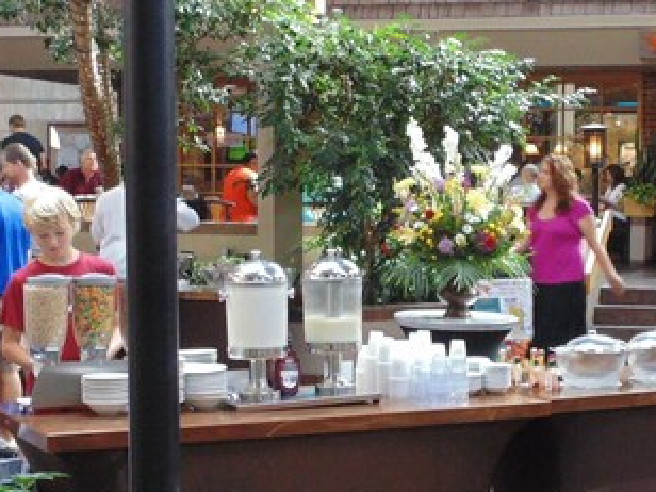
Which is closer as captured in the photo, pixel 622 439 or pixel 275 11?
pixel 622 439

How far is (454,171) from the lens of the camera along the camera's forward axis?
7.05 meters

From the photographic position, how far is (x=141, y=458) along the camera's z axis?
8.48ft

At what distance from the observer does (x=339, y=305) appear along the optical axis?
4.42 metres

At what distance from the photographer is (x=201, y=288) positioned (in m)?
10.4

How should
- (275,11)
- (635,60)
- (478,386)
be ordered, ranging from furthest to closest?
(635,60), (275,11), (478,386)

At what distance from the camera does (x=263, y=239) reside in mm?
11666

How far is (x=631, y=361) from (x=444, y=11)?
10.7 meters

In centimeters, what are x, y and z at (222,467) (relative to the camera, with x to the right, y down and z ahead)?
(-30, 64, 412)

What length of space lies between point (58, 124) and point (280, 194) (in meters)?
10.8

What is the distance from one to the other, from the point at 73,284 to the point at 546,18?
11142 millimetres

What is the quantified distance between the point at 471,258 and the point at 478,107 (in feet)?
10.8

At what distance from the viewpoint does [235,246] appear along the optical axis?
496 inches

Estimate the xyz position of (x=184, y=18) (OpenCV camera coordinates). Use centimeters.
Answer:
(-101, -163, 1045)

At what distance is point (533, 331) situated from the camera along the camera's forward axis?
7.79m

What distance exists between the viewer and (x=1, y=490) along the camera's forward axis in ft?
10.1

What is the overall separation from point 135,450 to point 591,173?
552 inches

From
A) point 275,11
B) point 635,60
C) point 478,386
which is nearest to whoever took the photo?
point 478,386

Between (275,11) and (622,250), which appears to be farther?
(622,250)

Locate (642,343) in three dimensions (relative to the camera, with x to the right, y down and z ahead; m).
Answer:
(1.13, 0.35, 4.97)

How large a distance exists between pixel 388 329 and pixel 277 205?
251 cm

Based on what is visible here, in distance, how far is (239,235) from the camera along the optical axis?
505 inches
